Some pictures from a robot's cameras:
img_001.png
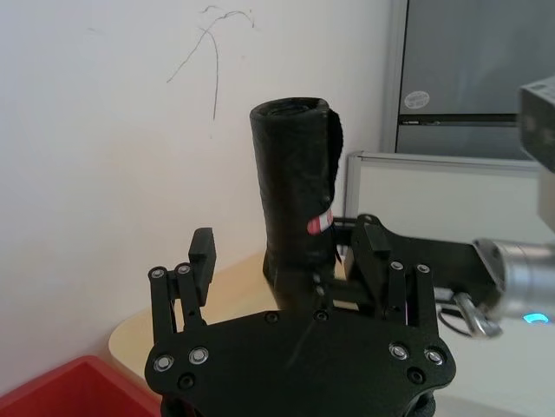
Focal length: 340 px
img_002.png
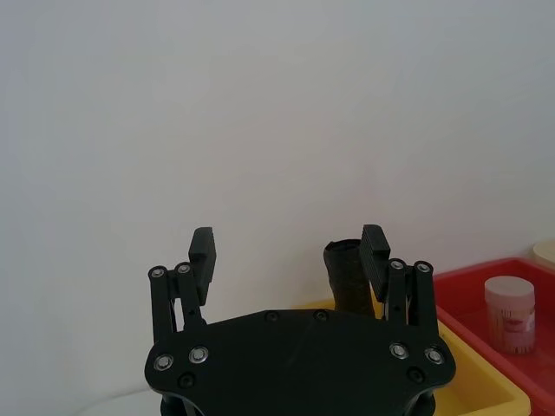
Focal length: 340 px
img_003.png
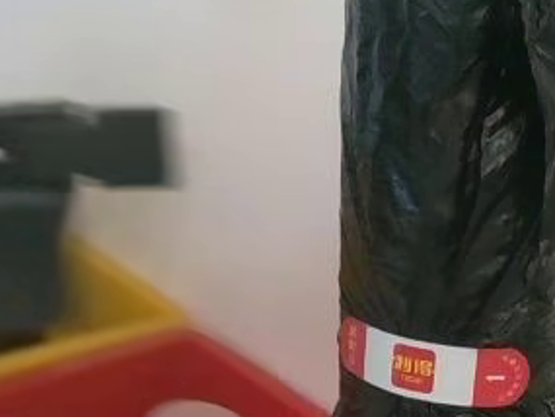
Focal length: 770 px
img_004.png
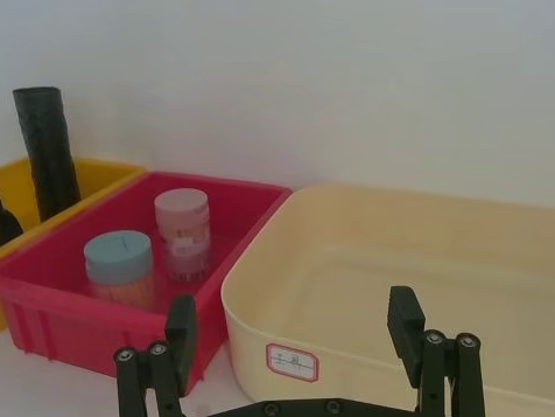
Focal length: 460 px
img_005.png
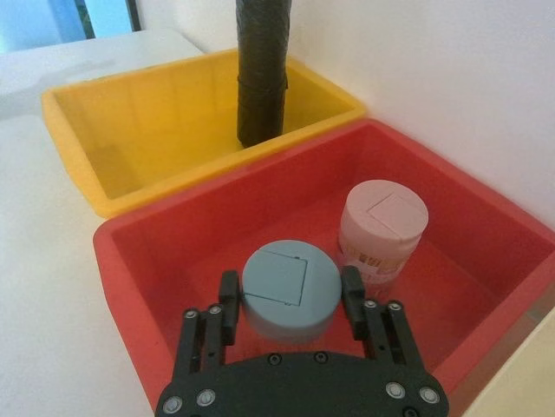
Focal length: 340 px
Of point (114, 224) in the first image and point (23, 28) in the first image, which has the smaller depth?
point (23, 28) in the first image
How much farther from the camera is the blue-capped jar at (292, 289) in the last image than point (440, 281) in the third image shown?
0.052 metres
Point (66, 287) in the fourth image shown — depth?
0.406 metres
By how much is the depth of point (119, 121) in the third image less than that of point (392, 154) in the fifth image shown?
0.107 metres
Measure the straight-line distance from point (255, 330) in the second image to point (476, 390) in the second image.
0.320 metres
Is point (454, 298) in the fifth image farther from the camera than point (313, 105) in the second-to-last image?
no
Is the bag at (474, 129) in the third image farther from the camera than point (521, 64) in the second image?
no
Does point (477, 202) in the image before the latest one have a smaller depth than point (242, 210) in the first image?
yes
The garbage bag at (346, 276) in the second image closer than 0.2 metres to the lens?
no
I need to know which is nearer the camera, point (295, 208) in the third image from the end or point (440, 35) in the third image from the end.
point (440, 35) in the third image from the end
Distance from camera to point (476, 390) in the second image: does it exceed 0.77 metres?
no
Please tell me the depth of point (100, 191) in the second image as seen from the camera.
0.394 metres
